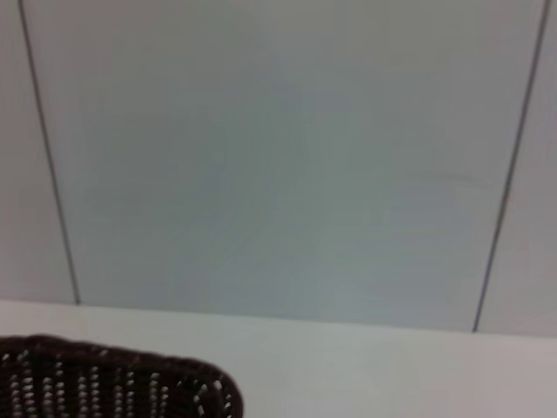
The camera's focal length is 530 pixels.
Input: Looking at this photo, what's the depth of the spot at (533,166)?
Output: 17.6 in
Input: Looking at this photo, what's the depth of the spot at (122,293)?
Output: 21.6 in
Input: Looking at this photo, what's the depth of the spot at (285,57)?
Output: 16.6 in
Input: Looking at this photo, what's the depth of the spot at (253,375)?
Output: 18.7 in
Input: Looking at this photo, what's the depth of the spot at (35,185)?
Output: 19.6 in
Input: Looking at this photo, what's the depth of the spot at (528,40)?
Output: 15.7 in
